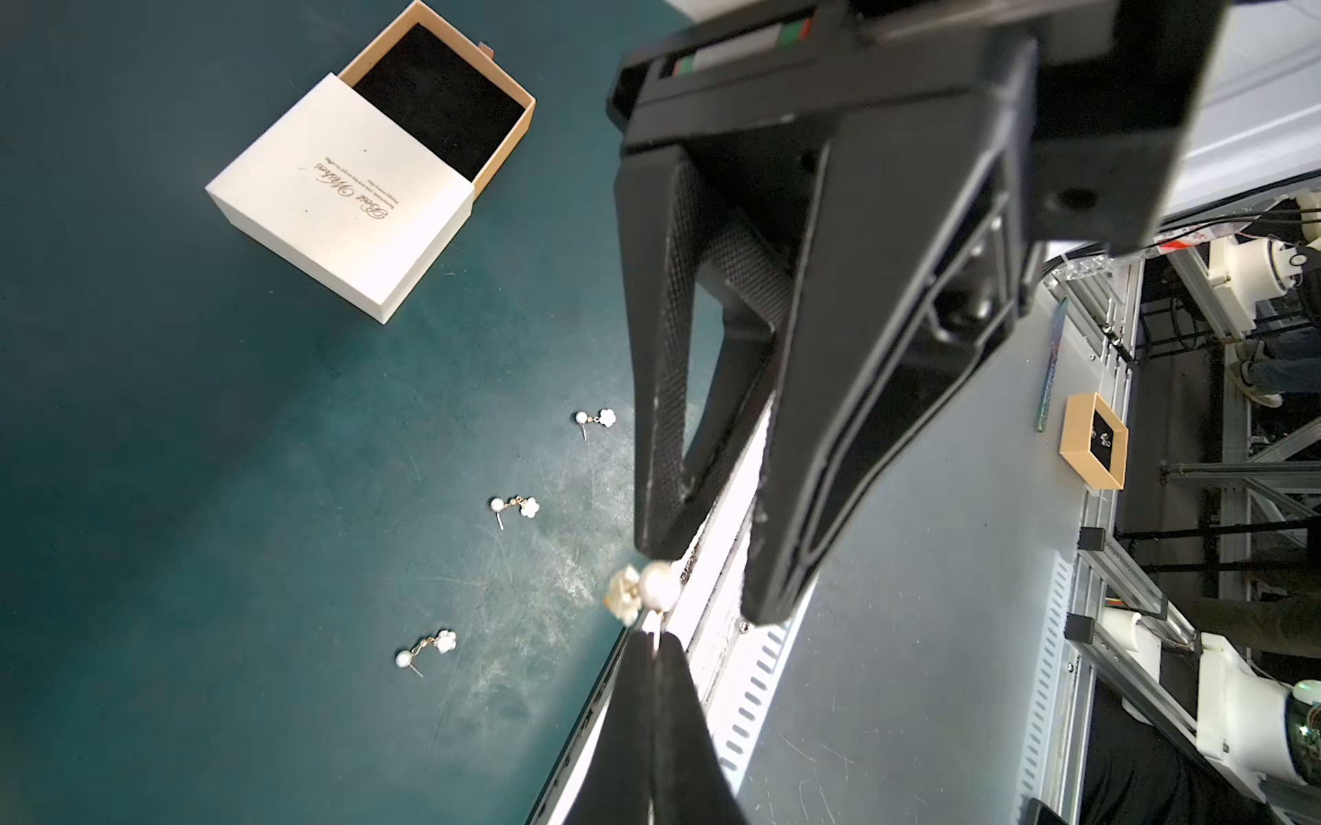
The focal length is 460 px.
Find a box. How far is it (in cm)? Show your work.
Pixel: (1094, 442)
Opposite edges: (1090, 486), (1098, 394)
Size in pixels = √((1098 - 1090)² + (486 - 394)²) = 92 px
Physical size ≈ 11.4 cm
Distance from the camera = focal length × physical size / size in pixels = 460 × 11.4 / 92 = 57.0 cm
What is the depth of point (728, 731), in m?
0.341
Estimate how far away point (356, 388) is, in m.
0.272
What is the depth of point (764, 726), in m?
0.355
